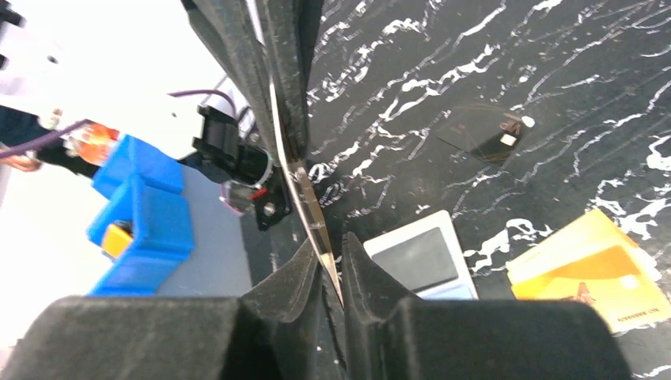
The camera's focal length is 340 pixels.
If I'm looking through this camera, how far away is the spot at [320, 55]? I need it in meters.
0.562 m.
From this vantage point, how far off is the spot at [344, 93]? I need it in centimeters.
50.0 cm.
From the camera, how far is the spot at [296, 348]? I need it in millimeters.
63 mm.
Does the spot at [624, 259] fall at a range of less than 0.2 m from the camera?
No.
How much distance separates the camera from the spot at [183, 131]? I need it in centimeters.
42.1 cm.
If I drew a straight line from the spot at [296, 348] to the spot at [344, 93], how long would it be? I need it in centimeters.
47.1 cm.
